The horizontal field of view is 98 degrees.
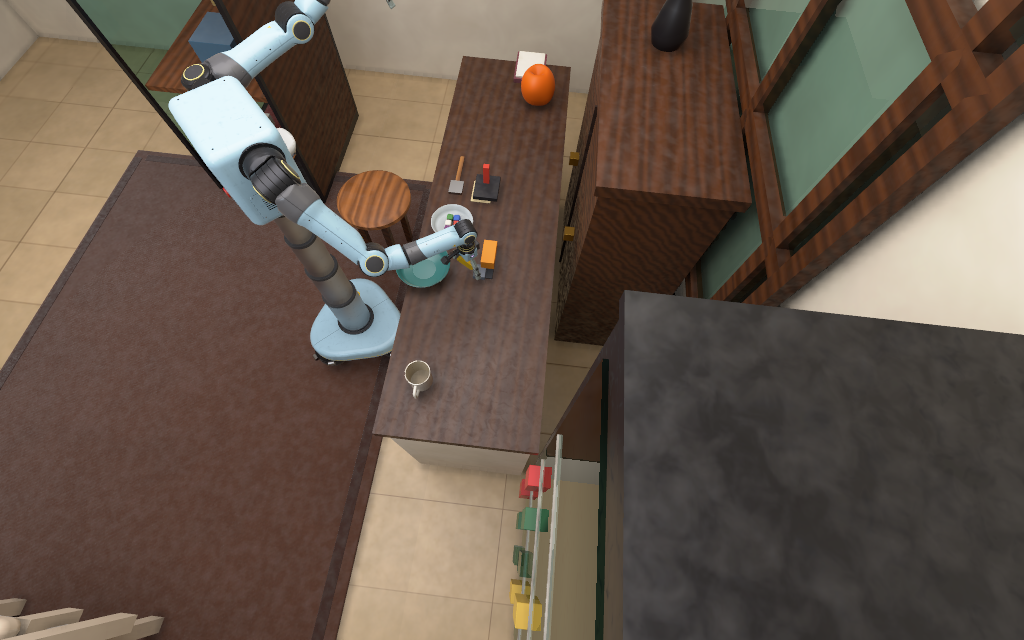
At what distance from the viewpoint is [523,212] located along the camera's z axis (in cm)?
200.2

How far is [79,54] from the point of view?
146.81 inches

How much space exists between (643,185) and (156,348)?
9.380 feet

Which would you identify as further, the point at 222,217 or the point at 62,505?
the point at 222,217

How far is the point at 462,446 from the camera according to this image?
1745mm

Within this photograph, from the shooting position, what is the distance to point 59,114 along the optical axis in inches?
135.40

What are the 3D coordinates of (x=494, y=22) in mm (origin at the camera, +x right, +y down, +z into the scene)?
(-128, -2180, 3280)

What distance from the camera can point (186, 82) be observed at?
4.428ft

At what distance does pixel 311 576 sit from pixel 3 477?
5.668 ft

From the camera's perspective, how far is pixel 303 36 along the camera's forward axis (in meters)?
1.432

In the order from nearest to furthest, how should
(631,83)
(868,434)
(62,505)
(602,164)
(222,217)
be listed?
(868,434) < (602,164) < (631,83) < (62,505) < (222,217)

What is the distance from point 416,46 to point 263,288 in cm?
222.0

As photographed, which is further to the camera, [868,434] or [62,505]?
[62,505]

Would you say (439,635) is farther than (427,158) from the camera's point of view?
No

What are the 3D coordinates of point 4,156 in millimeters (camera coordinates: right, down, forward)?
(-3685, -1187, 3250)

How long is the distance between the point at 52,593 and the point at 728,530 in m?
3.105

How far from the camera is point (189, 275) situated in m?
2.861

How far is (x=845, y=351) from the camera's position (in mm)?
581

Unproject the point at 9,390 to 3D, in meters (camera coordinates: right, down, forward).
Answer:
(-2.827, 0.397, 2.518)

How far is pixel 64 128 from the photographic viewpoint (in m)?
3.381

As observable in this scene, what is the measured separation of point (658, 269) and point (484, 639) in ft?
6.235

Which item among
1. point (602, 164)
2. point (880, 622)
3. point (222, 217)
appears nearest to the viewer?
point (880, 622)

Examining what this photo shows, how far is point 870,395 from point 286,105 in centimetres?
292.1
